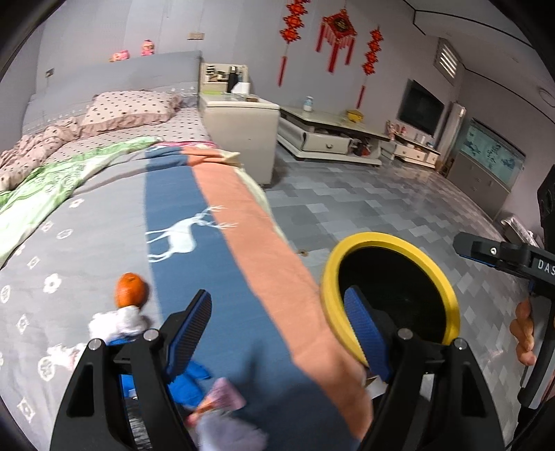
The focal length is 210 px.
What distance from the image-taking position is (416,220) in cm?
164.0

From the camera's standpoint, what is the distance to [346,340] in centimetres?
22.8

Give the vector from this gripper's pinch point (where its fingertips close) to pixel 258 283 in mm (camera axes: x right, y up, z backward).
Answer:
(-26, -31, -163)

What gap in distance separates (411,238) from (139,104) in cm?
224.2

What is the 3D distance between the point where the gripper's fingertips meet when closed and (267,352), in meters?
0.130

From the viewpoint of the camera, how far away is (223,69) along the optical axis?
1.502m

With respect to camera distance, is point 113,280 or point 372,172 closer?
point 113,280

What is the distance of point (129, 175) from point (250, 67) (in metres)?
2.034

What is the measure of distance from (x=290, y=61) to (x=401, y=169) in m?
2.264

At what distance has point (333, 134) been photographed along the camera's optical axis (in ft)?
6.672

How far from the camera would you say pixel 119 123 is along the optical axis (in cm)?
101.6

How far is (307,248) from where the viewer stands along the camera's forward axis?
3.690ft

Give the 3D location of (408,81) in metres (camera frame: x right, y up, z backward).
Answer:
(2.189, 2.592, -2.322)

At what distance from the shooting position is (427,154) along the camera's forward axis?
3326 millimetres

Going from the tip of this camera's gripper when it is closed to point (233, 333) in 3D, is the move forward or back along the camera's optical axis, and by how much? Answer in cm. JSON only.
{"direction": "forward", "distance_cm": 9.9}

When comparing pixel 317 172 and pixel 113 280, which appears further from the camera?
pixel 317 172

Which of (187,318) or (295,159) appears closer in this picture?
(187,318)

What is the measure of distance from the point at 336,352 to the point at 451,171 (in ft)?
16.775

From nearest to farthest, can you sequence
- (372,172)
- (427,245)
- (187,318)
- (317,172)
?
(187,318) < (427,245) < (317,172) < (372,172)

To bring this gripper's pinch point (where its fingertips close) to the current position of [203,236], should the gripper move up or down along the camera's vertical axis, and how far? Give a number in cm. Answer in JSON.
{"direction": "up", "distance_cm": 3.4}

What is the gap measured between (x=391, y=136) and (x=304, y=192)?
257.1 cm

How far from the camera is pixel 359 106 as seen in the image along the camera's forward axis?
2.487 metres

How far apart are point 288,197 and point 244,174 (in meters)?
0.947

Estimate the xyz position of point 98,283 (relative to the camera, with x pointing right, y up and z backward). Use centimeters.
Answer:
(-28.5, -7.5, -24.5)

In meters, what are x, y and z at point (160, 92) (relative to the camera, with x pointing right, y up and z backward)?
(-0.985, 1.210, -1.284)

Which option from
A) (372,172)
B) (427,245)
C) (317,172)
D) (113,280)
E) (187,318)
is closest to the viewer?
(187,318)

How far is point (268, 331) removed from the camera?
0.779ft
